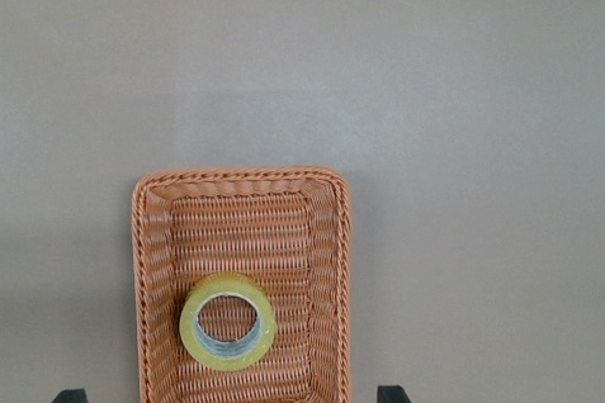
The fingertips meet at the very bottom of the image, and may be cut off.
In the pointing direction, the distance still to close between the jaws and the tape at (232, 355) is 414 millimeters.
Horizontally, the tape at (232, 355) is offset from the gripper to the left.
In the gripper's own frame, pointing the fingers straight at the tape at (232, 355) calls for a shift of 25 millimeters to the left and 156 millimeters down.
